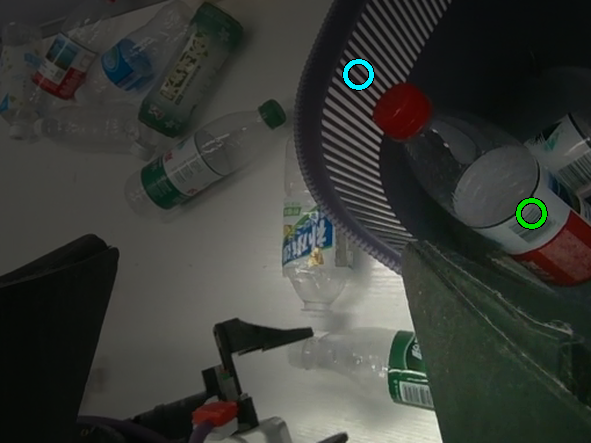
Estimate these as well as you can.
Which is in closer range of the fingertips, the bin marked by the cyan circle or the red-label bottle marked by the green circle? The bin
